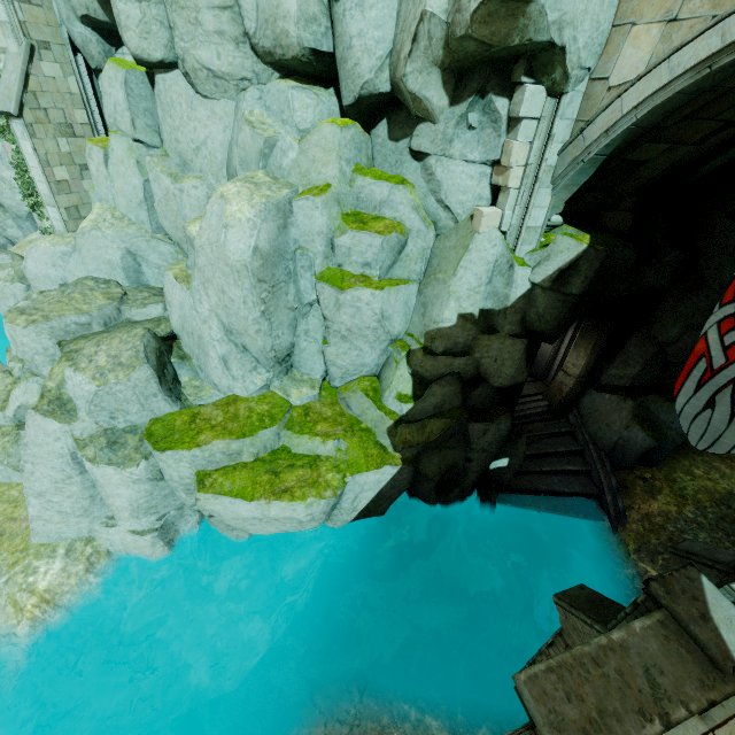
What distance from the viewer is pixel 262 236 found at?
819cm

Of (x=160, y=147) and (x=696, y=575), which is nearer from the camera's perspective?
(x=696, y=575)

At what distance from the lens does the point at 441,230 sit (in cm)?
912

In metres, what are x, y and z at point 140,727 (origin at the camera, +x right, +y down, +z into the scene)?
(-4.59, 7.28, 7.43)

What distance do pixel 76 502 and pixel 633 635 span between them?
37.5 feet

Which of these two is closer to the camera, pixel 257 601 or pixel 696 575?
pixel 696 575

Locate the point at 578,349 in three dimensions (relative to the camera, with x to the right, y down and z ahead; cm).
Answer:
(691, -58, 1205)

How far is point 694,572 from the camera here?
484 cm

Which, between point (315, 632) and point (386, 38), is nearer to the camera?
point (386, 38)

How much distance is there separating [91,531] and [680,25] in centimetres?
1540

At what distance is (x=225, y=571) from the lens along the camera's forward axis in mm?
10016

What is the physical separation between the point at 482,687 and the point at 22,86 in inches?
802

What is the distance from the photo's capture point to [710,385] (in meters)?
5.67

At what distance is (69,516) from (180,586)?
328 centimetres

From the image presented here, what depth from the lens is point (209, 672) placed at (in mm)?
8250

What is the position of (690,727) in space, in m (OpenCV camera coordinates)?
(3.29, 3.66, 3.74)

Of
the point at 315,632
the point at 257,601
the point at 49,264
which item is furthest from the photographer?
the point at 49,264

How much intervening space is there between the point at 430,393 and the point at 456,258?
338 centimetres

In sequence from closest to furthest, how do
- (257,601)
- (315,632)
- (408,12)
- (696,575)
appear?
1. (696,575)
2. (408,12)
3. (315,632)
4. (257,601)

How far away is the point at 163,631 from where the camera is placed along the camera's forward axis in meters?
8.82

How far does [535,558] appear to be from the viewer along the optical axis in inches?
426

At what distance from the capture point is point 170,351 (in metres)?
10.0

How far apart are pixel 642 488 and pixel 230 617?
12.7 meters
